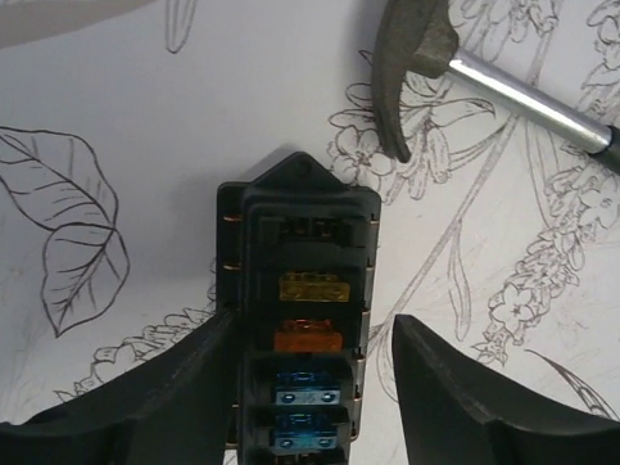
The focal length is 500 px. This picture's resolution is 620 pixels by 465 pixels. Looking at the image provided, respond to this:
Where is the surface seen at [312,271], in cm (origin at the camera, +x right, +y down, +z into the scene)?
(0.1, 1.1, 14.1)

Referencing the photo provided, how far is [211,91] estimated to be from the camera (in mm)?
155

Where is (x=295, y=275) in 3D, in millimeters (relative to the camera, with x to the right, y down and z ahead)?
(-4, 12, 139)

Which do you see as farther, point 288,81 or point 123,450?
point 288,81

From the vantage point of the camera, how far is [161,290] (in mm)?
166

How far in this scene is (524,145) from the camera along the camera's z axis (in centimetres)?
17.6

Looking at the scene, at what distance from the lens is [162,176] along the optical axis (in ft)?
0.518

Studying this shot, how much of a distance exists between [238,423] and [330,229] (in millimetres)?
66

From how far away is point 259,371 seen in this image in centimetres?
14.4

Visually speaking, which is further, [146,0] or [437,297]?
[437,297]

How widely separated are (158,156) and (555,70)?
13.5 cm

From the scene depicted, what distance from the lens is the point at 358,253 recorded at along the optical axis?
14.2cm

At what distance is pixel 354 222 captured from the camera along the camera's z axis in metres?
0.140

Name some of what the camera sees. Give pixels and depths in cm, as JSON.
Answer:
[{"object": "hammer", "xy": [422, 43], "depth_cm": 14.5}, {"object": "fuse box", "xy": [301, 352], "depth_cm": 14.4}]

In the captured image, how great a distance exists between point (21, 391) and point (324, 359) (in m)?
0.104

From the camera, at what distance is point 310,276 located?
5.52 inches

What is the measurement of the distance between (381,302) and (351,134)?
2.38 inches

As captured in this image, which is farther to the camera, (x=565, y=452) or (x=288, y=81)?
(x=288, y=81)
